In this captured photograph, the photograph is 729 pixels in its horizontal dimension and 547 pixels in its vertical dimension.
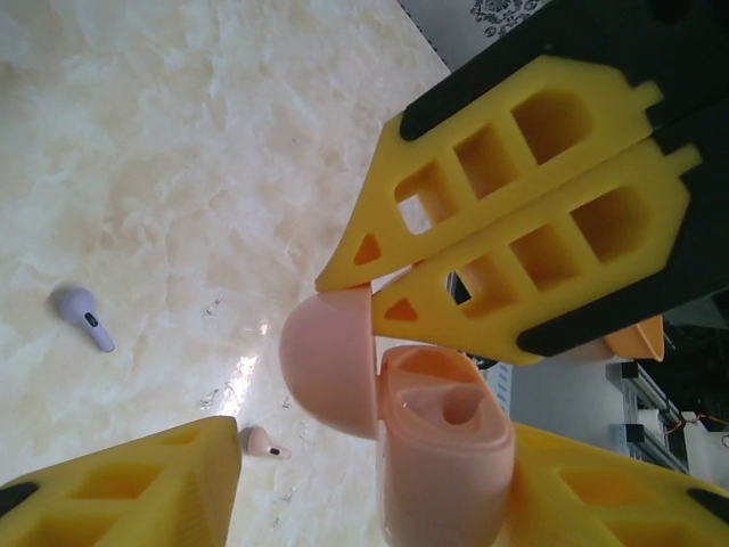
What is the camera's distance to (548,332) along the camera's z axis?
0.078m

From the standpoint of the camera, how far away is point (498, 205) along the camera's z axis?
7.6cm

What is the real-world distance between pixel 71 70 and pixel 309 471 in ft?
0.891

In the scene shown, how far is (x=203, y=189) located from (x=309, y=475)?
19.4cm

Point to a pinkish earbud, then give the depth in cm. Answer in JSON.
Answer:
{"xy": [264, 445], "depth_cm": 26.1}

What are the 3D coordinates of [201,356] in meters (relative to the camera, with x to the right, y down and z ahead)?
(-0.089, 0.045, 0.255)

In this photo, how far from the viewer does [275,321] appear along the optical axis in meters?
0.296

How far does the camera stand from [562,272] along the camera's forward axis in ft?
0.256

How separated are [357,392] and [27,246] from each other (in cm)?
20.9

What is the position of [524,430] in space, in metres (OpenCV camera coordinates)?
(0.031, 0.028, 0.081)

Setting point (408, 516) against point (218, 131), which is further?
point (218, 131)

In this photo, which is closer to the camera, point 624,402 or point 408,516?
point 408,516

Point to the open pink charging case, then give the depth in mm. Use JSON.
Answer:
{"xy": [447, 479], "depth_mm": 67}

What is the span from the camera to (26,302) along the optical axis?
202 mm

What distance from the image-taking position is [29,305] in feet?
0.664

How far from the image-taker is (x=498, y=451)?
0.066 metres

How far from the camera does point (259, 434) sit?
0.262 m

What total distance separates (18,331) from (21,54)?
140 millimetres

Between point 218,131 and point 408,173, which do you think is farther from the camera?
point 218,131
